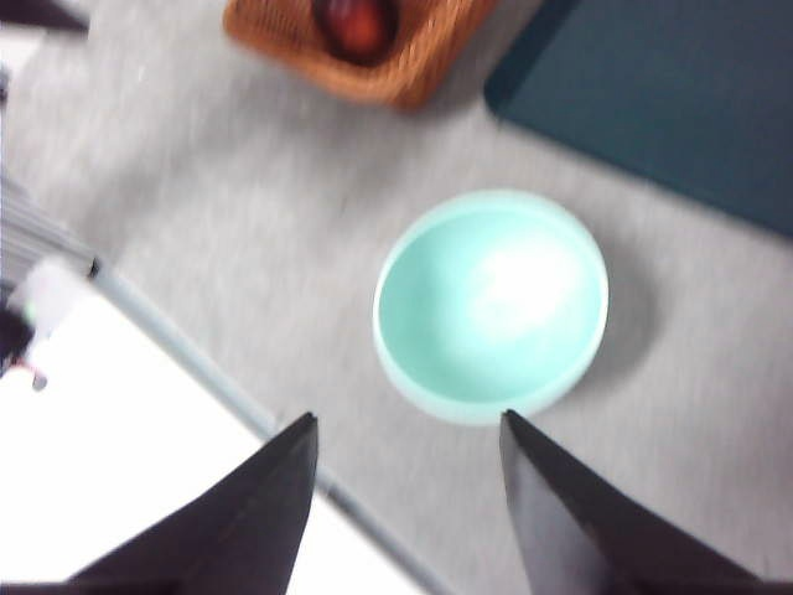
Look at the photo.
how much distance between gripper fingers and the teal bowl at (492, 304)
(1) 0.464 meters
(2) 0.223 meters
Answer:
2
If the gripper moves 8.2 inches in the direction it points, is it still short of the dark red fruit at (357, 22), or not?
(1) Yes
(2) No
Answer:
1
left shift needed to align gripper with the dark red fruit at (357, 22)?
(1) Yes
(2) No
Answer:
1
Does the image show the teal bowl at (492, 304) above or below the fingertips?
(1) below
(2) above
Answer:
2
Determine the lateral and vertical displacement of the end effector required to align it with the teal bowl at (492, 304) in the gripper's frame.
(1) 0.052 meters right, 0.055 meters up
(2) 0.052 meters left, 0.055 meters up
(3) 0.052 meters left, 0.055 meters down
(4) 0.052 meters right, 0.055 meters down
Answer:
4
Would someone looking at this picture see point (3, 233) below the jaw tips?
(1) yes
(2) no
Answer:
2
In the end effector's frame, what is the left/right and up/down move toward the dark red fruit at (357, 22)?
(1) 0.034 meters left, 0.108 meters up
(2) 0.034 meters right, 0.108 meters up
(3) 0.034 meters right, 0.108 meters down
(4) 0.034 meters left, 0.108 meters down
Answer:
1
